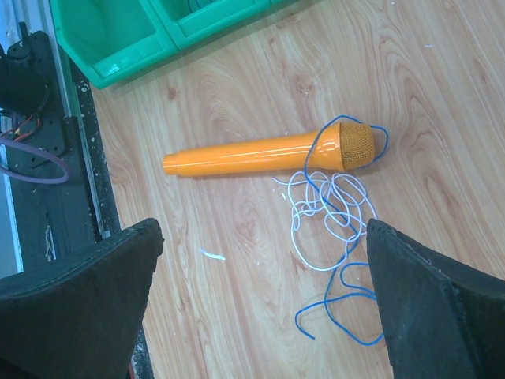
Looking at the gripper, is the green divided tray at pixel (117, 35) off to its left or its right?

left

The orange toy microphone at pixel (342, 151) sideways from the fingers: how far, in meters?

0.070 to the right

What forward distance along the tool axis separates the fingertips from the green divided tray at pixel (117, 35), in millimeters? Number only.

377

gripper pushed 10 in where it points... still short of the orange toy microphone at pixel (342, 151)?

No.

